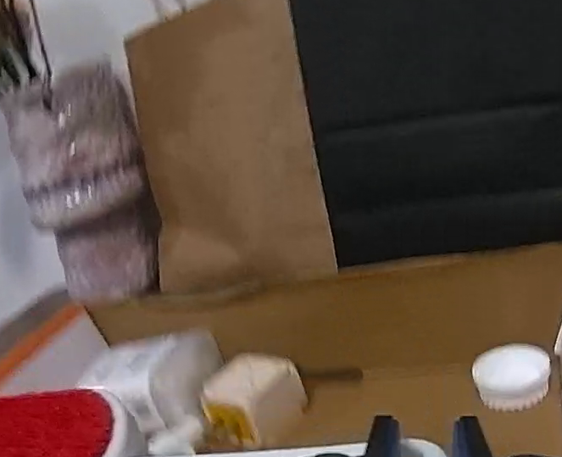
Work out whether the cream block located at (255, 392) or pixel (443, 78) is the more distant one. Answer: pixel (443, 78)
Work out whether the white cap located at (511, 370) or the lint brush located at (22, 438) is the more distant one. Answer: the white cap
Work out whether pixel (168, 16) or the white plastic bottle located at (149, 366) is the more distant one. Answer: pixel (168, 16)
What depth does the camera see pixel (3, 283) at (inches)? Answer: 34.1 inches
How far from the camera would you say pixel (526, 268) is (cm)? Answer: 31.7 centimetres
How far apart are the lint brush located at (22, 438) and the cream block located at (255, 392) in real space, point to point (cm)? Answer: 15.1 centimetres
